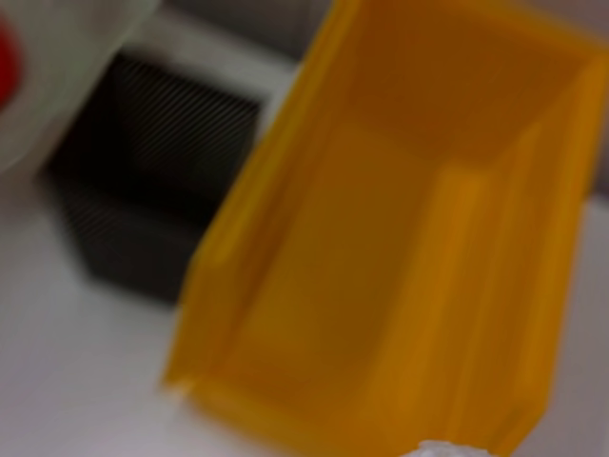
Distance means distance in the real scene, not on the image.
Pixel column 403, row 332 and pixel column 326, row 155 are 121 mm apart.
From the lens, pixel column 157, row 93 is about 281 mm away.
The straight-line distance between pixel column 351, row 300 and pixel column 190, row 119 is 133 mm.
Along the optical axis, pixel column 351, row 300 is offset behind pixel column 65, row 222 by 66 mm.
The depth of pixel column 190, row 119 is 294 mm.
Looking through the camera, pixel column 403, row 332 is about 327 mm away.
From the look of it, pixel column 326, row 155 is 367 mm from the camera.
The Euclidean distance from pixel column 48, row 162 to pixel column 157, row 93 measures 69 mm.
